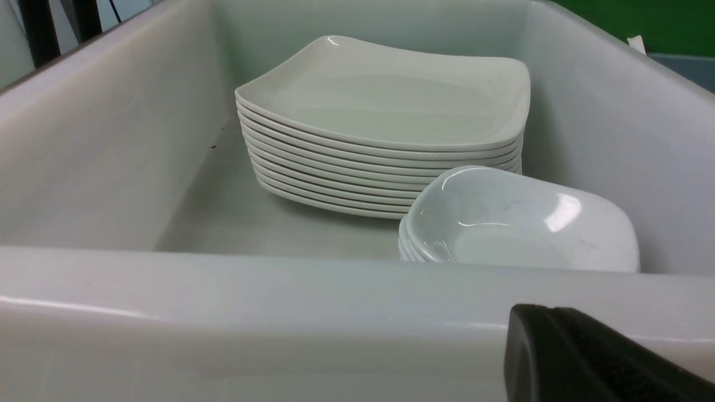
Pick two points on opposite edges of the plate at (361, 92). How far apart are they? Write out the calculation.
Real size ≈ 24.3 cm
Edges: (258, 78), (527, 113)
Size in pixels = √((527 - 258)² + (113 - 78)²) = 271 px
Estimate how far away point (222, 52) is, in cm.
58.2
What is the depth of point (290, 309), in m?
0.141
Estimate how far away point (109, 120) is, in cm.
33.7
